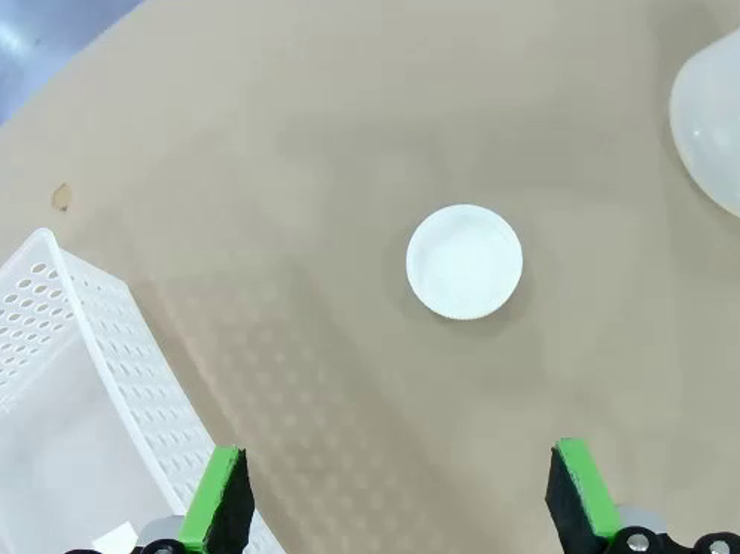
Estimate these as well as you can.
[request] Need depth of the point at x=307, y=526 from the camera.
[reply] about 242 mm
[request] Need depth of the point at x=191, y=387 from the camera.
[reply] about 263 mm
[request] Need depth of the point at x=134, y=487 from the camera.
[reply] about 258 mm
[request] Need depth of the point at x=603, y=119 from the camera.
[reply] about 256 mm
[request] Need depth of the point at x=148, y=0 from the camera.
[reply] about 319 mm
